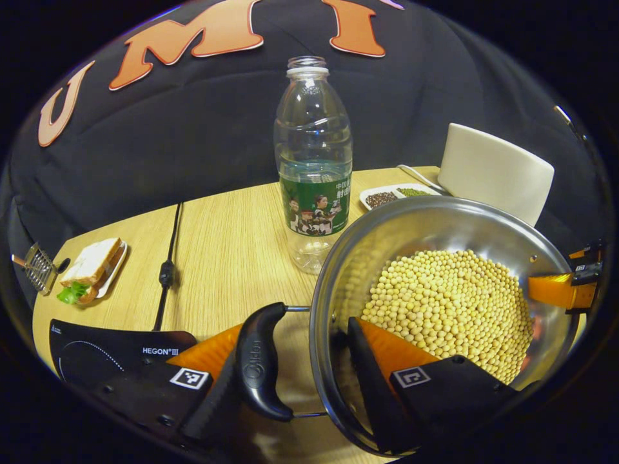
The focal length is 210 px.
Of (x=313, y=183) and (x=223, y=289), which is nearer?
(x=313, y=183)

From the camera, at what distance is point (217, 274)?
8.73 inches

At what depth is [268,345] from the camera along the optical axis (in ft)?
0.304

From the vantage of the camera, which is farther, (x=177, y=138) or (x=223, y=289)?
(x=177, y=138)

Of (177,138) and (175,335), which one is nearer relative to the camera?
(175,335)

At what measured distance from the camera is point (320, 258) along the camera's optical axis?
0.663ft

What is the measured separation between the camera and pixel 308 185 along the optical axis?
143 millimetres

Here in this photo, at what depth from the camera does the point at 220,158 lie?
0.363 m

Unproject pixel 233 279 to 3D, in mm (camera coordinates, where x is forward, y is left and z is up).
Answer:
(217, 85, -61)

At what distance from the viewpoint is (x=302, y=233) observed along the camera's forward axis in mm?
179

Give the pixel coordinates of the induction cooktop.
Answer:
(105, 351)

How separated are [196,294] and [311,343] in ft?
0.547

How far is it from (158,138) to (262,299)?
392 mm

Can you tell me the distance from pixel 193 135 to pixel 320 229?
34.0 cm

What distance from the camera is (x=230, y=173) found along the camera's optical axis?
0.393m

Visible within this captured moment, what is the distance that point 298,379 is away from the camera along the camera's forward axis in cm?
13.1

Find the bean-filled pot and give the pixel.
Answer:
[395,238]

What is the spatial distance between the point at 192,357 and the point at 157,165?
16.70 inches

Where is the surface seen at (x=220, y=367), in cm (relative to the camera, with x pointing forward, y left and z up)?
(7.3, 4.2, -7.5)
